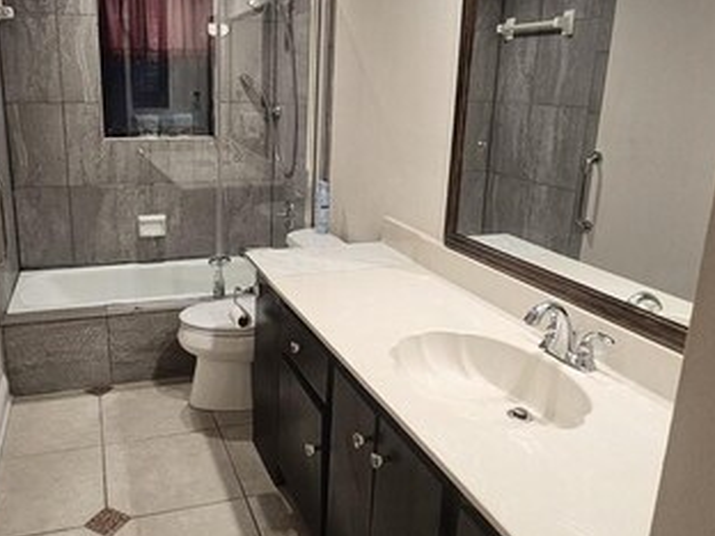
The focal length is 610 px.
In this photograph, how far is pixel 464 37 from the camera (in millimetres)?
1849

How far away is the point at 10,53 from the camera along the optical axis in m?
2.87

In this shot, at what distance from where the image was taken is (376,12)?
2.29m

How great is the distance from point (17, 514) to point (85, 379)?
34.6 inches

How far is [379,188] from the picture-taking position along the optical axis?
242cm

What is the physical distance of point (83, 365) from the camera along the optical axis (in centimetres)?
273

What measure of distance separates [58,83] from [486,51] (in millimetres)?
2321

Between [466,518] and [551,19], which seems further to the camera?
[551,19]

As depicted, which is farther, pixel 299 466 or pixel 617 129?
pixel 299 466

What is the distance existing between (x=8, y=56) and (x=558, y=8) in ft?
8.70

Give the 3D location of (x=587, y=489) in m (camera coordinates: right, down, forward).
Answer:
(0.35, 0.35, 1.06)

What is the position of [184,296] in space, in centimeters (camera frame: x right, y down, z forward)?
(-88, 14, 299)

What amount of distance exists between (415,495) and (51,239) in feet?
9.14

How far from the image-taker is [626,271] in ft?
4.84

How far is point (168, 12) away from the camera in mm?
3186

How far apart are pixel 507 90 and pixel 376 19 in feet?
2.51

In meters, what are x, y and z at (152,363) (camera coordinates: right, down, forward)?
(-1.00, 0.46, 2.87)

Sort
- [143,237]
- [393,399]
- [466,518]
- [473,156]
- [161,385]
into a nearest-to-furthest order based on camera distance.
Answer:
[466,518] < [393,399] < [473,156] < [161,385] < [143,237]

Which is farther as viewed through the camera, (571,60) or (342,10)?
(342,10)

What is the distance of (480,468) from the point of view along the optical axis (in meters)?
1.07

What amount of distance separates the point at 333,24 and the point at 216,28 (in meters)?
0.86

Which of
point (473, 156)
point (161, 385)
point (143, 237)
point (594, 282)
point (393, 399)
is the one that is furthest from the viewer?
point (143, 237)

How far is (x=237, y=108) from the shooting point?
11.0 ft
